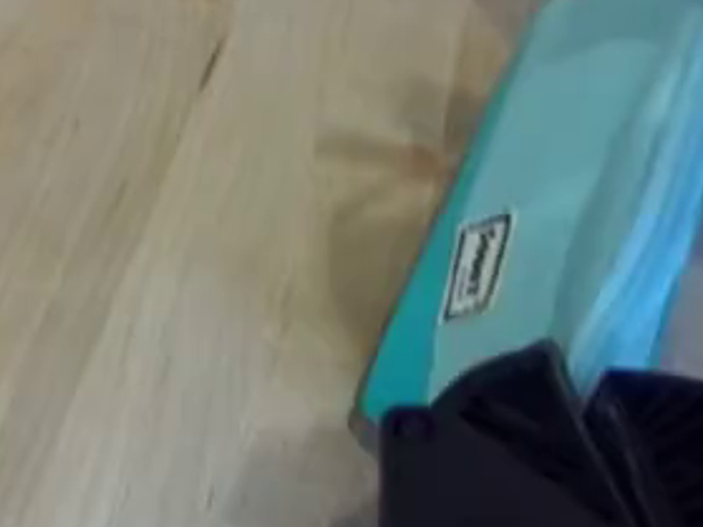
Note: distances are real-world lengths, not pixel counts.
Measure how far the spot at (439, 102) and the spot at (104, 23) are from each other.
12.8 cm

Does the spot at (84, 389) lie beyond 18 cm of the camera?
yes

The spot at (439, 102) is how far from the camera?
35.8 cm

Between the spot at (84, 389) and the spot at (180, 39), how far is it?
15.0 cm

